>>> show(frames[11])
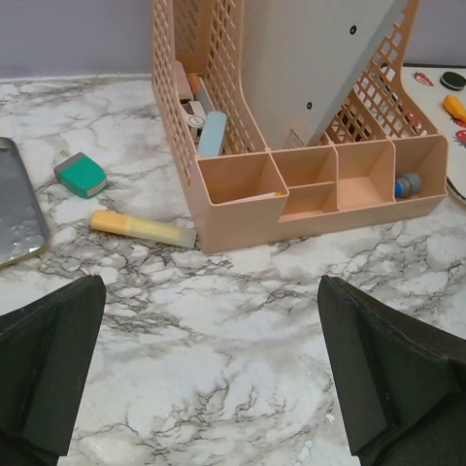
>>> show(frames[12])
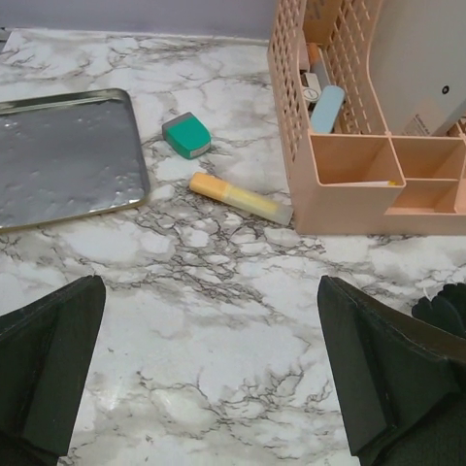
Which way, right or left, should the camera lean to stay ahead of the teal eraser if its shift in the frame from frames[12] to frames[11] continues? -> left
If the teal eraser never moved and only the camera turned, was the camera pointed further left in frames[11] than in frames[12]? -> no
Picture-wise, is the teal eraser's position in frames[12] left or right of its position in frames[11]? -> right
